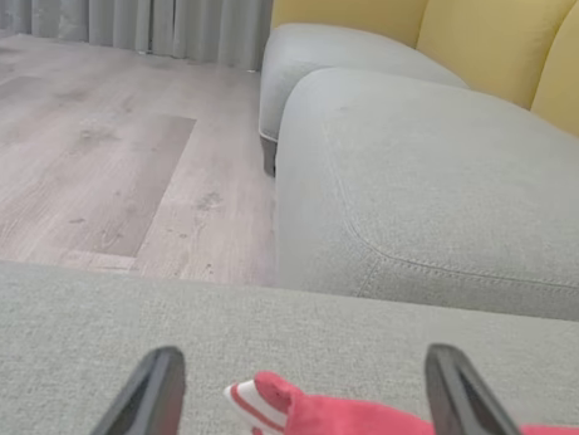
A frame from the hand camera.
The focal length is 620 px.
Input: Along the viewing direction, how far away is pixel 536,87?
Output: About 162.3cm.
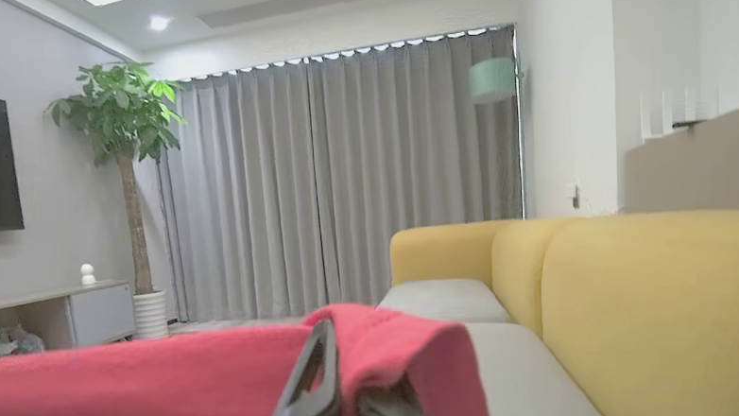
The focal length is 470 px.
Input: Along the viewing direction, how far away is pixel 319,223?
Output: About 379.8cm.
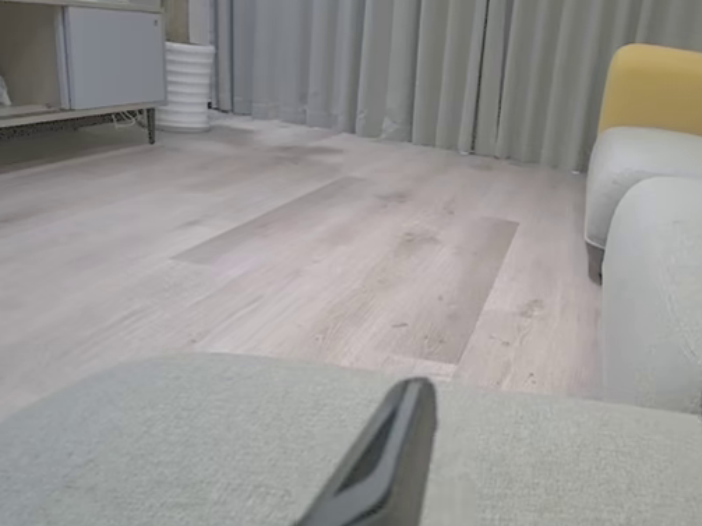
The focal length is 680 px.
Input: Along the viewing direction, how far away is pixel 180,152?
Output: About 290.6cm.
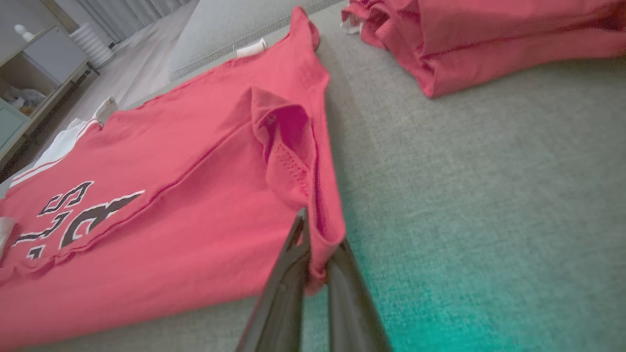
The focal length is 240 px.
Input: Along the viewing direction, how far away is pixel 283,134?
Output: About 12.3cm.
